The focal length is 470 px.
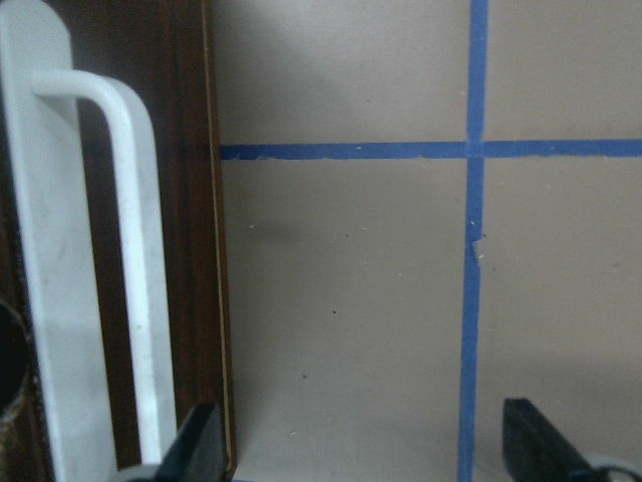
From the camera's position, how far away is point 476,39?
264 mm

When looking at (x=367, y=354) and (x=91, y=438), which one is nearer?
(x=91, y=438)

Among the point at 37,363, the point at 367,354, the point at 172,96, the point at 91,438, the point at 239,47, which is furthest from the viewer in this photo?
the point at 367,354

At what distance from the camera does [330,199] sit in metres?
0.294

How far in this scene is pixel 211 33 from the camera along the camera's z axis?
0.932 ft

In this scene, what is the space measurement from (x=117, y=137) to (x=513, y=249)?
0.757ft

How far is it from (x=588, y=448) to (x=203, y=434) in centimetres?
27.3

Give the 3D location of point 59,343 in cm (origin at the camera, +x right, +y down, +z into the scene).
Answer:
(-8.3, 3.2, 14.7)

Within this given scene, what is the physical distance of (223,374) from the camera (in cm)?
31.2

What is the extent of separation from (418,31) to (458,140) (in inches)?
2.61

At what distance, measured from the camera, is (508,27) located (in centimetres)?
26.0

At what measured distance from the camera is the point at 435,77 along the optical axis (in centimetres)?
27.1

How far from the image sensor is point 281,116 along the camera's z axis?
0.953ft

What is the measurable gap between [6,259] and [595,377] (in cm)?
31.0

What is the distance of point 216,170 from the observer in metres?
0.295

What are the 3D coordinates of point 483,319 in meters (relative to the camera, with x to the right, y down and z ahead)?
(0.101, 0.048, 0.292)

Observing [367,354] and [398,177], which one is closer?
[398,177]
